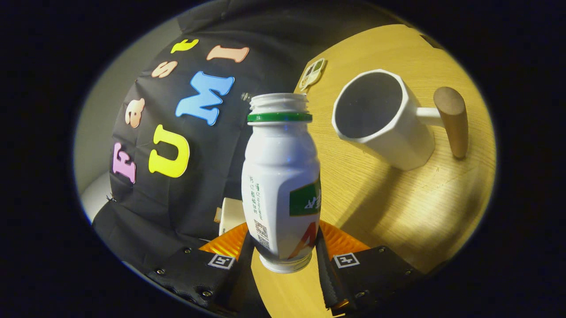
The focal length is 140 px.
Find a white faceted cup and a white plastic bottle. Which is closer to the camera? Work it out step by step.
White faceted cup: pixel (380, 121), depth ≈ 14.7 cm
White plastic bottle: pixel (281, 185), depth ≈ 7.4 cm
Comparison: 7.4 < 14.7
Answer: white plastic bottle
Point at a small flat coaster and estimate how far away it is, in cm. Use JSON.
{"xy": [312, 73], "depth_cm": 50.7}
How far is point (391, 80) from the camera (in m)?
0.07
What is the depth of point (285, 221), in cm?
8.1
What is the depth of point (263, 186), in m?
0.08
